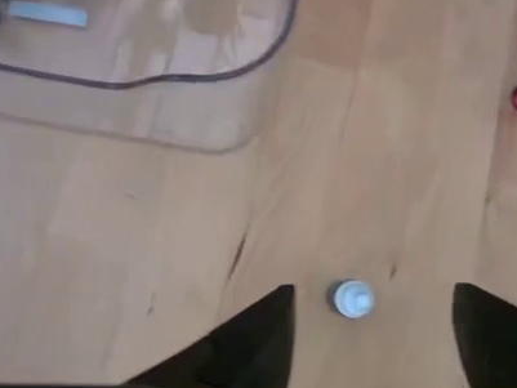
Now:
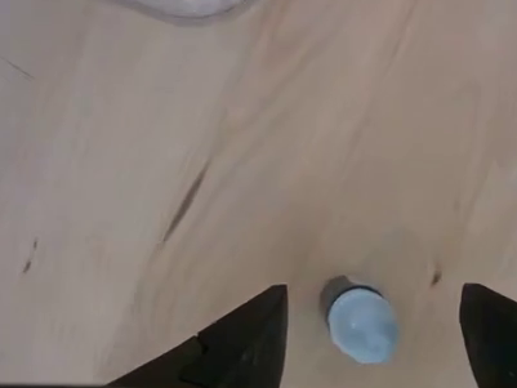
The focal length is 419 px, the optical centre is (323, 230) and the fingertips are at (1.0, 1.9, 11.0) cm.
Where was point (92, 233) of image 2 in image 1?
[185, 283]
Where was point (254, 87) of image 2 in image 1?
[264, 182]
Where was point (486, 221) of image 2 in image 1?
[415, 231]
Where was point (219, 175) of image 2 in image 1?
[254, 235]
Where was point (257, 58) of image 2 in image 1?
[262, 166]
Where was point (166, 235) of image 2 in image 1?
[229, 275]
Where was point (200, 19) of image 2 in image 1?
[228, 151]
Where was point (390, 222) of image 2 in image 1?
[358, 242]
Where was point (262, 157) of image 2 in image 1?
[277, 220]
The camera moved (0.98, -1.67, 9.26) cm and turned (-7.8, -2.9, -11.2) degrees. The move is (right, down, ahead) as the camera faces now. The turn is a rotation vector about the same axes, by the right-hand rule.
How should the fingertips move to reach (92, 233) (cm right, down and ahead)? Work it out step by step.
Same point in image 1: (185, 283)
Lens distortion: small
Corrected for the turn = (185, 283) rotated by (7.8, 2.9, 11.2) degrees = (207, 200)
Parallax in x = 207 − 92 = 115 px
Pixels from centre = 207 − 323 = -116 px
Depth = (focal length × move right − pixels from centre × move ahead) / parallax = (419 × 0.98 − (-116) × 9.26) / 115 = (410.62 − (-1074.16)) / 115 = 1484.78 / 115 = 12.9 cm
Right of the camera = (x − centre x) × depth / focal length = (92 − 323) × 12.9 / 419 = -7.1 cm
Down from the camera = (y − centre y) × depth / focal length = (233 − 230) × 12.9 / 419 = 0.1 cm
Offset = (right, down, depth) − fingertips = (-7.1, 0.1, 12.9) − (1.0, 1.9, 11.0) = (-8.1, -1.8, 1.9) cm
Between the fingers? no
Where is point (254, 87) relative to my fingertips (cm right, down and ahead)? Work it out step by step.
Same point in image 1: (264, 182)
Lens distortion: small
Corrected for the turn = (264, 182) rotated by (7.8, 2.9, 11.2) degrees = (300, 115)
Parallax in x = 300 − 254 = 46 px
Pixels from centre = 300 − 323 = -23 px
Depth = (focal length × move right − pixels from centre × move ahead) / parallax = (419 × 0.98 − (-23) × 9.26) / 46 = (410.62 − (-212.98)) / 46 = 623.6 / 46 = 13.6 cm
Right of the camera = (x − centre x) × depth / focal length = (254 − 323) × 13.6 / 419 = -2.2 cm
Down from the camera = (y − centre y) × depth / focal length = (87 − 230) × 13.6 / 419 = -4.6 cm
Offset = (right, down, depth) − fingertips = (-2.2, -4.6, 13.6) − (1.0, 1.9, 11.0) = (-3.2, -6.5, 2.6) cm
Between the fingers? no
